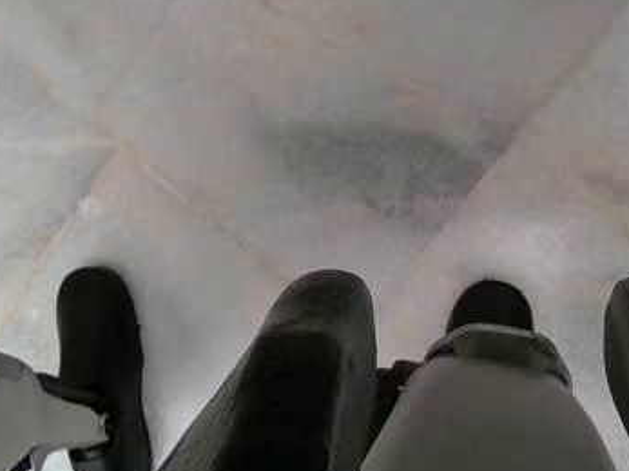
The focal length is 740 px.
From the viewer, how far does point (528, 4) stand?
0.60 m

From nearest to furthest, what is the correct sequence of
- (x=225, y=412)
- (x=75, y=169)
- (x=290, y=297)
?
1. (x=225, y=412)
2. (x=290, y=297)
3. (x=75, y=169)

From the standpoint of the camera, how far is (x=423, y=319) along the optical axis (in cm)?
62.2

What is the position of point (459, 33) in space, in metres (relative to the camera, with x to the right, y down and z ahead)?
(0.124, -0.171, 0.611)

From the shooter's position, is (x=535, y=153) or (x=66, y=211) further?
(x=66, y=211)

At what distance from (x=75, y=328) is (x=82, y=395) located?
8.0cm

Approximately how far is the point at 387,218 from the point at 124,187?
0.779 feet

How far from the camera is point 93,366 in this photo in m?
0.65

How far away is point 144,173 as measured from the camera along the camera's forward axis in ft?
2.19

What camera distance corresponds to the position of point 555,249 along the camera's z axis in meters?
0.60

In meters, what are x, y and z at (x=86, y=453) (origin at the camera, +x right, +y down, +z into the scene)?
(-0.189, 0.183, 0.629)

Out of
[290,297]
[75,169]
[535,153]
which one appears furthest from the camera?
[75,169]

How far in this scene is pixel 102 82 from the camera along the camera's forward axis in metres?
0.68

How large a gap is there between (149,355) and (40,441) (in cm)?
17.3

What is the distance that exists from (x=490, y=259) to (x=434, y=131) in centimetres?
11.9

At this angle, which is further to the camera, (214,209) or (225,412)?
(214,209)

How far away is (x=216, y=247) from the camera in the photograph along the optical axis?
0.66 metres

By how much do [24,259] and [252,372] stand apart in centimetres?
67.3

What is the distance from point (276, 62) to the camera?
2.115 ft

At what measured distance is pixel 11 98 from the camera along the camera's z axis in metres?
0.70

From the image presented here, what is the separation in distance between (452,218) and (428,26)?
0.540 ft

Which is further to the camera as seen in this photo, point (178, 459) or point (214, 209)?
point (214, 209)

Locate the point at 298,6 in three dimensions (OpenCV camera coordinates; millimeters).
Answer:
(-13, -199, 642)
